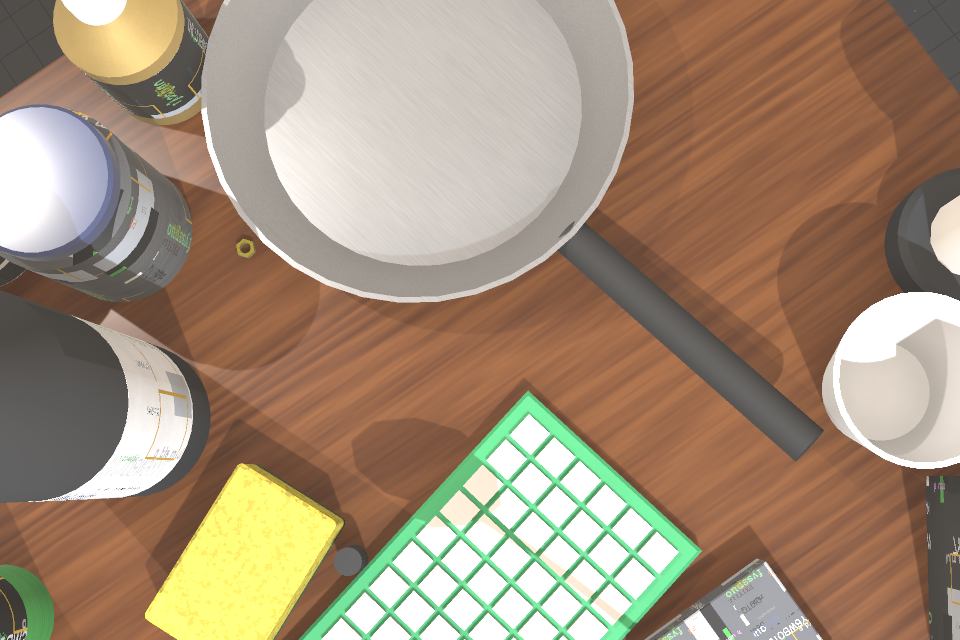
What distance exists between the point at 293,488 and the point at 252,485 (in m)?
0.036

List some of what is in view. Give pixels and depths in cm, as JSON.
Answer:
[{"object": "jar", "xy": [87, 206], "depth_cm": 62.2}, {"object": "cap", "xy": [350, 560], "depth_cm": 71.1}]

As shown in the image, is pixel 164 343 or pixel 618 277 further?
pixel 164 343

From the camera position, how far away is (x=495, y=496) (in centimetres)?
72.6

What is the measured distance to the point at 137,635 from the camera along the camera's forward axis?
738mm

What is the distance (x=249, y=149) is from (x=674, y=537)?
0.324 meters

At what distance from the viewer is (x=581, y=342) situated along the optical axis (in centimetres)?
74.8

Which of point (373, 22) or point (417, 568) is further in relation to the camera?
point (373, 22)

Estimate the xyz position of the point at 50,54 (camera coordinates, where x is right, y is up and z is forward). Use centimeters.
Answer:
(-50.9, 31.4, 155.1)

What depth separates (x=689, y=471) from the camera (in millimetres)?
737

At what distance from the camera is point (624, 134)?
0.716m

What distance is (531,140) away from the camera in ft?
2.491

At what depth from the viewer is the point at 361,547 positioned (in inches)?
28.92

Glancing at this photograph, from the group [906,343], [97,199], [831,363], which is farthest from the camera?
[906,343]

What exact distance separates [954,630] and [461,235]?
34.0 centimetres

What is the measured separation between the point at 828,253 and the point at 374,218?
26.1 centimetres

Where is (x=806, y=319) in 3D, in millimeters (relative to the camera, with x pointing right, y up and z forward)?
(186, 0, 745)

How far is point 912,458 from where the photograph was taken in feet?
2.171
